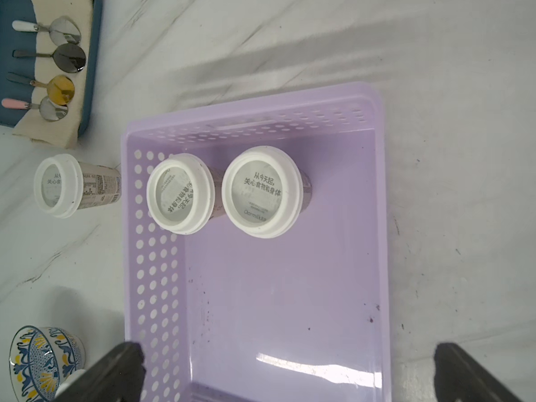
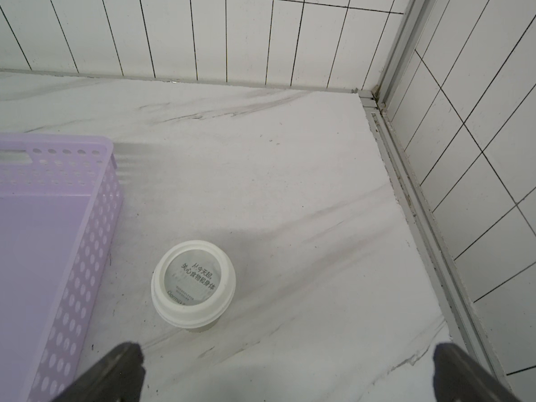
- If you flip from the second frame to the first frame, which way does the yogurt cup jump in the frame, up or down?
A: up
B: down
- A: up
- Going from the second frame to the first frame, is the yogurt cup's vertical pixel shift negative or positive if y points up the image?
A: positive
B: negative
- A: positive
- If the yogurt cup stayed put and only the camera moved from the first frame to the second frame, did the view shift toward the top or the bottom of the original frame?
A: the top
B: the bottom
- A: the top
